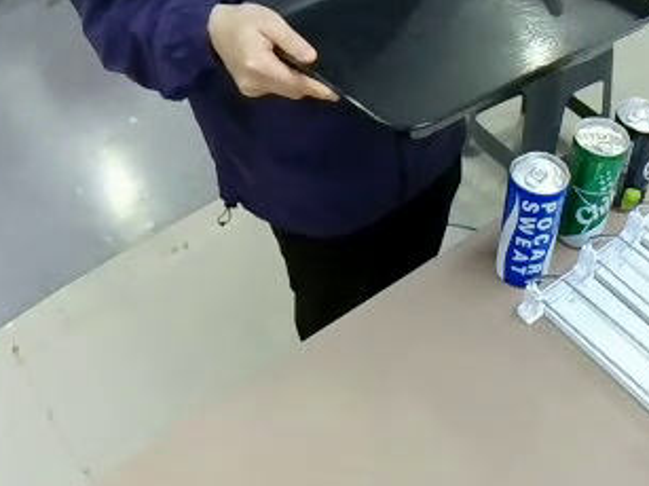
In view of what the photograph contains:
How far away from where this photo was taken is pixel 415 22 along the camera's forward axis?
0.711m

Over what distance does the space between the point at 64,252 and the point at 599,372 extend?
64.30 inches

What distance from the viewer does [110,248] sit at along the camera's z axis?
6.482 ft

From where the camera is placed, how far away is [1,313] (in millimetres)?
1864

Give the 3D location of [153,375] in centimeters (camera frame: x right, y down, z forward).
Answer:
(-39.5, 29.4, 171.0)

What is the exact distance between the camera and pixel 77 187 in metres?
2.142

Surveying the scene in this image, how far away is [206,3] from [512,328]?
1.349 feet

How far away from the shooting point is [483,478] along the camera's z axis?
1.953 ft

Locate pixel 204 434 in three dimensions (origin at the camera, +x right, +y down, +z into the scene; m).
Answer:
(-0.106, 0.162, 0.643)

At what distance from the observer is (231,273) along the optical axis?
188.8 centimetres

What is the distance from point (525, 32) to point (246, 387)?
420mm

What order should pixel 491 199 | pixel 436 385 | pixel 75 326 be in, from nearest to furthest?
pixel 436 385 → pixel 75 326 → pixel 491 199

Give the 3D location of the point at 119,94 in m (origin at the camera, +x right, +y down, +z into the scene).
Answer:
(-0.666, -0.491, 2.411)

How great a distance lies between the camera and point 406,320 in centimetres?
70.4

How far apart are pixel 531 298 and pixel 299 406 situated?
0.233 metres

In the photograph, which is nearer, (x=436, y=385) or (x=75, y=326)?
(x=436, y=385)

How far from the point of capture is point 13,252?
199.4cm

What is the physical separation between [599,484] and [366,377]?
0.222 meters

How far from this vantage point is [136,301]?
1.850 meters

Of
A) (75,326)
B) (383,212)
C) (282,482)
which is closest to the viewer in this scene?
(282,482)

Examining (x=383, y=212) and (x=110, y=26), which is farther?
(x=383, y=212)

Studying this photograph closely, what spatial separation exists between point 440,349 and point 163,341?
119.5cm
